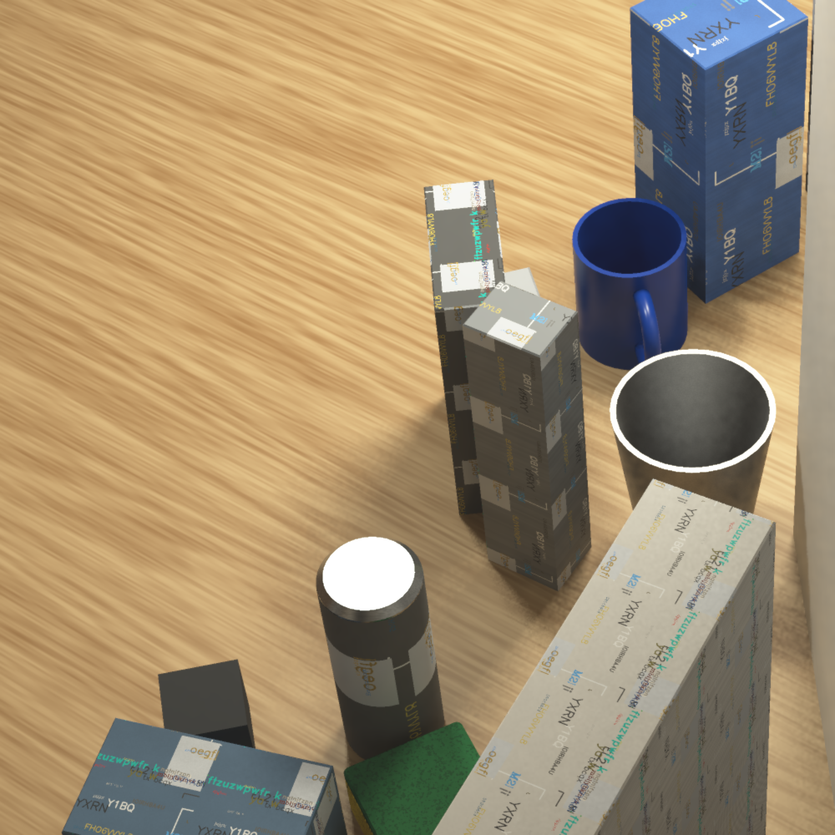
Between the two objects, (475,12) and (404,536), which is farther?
(475,12)

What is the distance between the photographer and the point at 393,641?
1.175 m

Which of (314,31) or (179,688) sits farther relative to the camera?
(314,31)

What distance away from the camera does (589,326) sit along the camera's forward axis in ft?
4.660

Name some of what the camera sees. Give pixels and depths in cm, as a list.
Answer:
- can (380, 643): 117.3 cm
- box (721, 129): 136.3 cm

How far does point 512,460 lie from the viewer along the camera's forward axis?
126.1 centimetres

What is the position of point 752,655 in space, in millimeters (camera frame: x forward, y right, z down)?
(1009, 141, 100)

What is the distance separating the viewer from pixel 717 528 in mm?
971

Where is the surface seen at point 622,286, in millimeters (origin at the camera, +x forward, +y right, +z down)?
(1378, 118, -75)

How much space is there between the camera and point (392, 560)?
1.178 m

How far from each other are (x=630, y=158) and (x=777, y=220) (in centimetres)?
14.0

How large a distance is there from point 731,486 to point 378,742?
22.7 centimetres

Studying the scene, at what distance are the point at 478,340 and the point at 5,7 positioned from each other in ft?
2.164

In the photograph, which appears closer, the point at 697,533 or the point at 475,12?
the point at 697,533

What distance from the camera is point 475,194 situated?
1.297 metres

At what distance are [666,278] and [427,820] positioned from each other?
364 mm

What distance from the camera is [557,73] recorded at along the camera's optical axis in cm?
161.5

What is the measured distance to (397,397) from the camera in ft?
4.699
